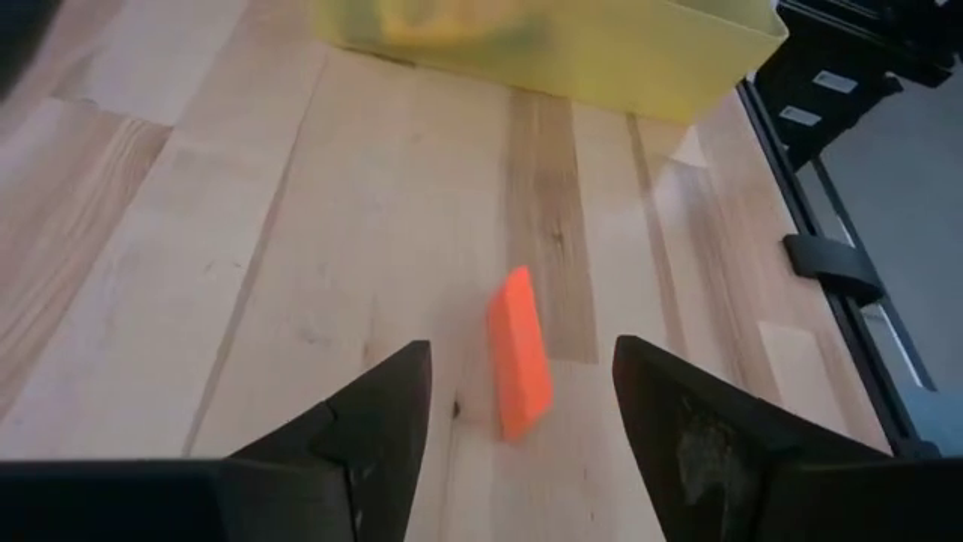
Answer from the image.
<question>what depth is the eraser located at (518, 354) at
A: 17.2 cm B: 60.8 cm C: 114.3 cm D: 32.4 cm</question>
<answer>A</answer>
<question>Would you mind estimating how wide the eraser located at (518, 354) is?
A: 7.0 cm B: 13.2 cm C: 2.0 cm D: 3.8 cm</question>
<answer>C</answer>
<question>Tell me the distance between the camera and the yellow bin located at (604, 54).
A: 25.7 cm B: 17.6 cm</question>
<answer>A</answer>
